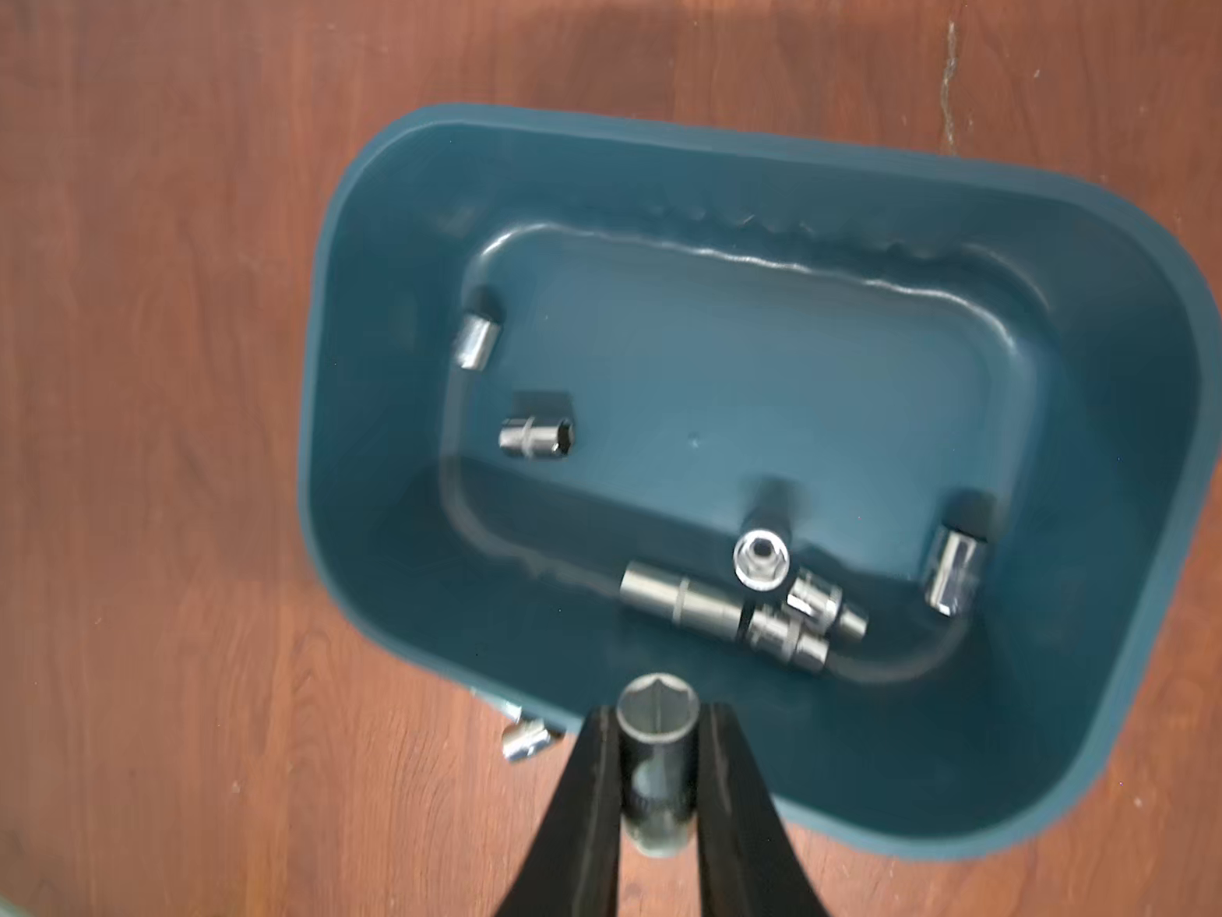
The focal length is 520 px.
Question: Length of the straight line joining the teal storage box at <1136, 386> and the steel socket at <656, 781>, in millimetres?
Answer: Just about 144 millimetres.

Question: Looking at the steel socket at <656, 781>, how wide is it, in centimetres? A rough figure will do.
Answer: Approximately 1 centimetre.

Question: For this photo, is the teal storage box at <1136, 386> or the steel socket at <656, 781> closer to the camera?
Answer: It's the steel socket.

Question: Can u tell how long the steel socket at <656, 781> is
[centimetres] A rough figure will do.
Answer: Maybe 3 centimetres.

